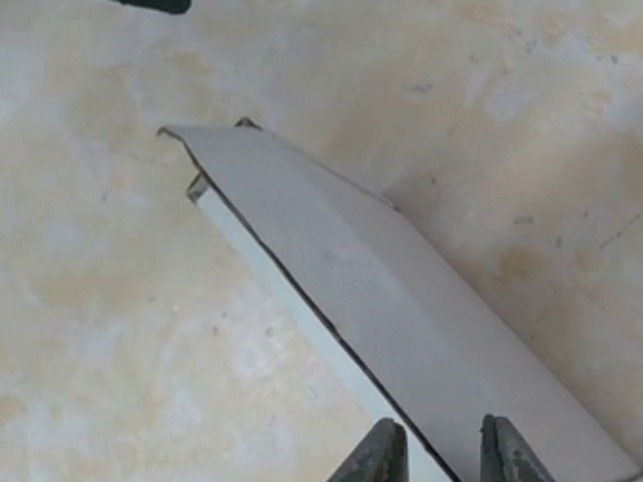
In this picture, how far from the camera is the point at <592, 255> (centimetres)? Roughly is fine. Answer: Roughly 24 centimetres.
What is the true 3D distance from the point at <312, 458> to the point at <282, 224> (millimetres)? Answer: Close to 114 millimetres.
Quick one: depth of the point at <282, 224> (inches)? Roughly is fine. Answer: Estimated at 7 inches.
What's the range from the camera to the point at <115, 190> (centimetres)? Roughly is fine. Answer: 34 centimetres.
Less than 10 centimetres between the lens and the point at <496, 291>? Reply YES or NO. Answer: NO
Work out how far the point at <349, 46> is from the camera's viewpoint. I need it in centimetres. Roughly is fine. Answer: I'd estimate 30 centimetres.
